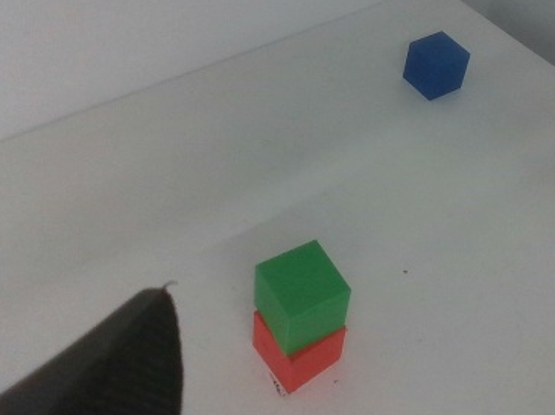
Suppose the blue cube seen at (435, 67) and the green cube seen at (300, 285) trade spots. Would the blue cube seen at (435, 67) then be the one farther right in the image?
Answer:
No
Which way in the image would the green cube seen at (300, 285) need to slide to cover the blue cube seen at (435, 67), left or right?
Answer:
Right
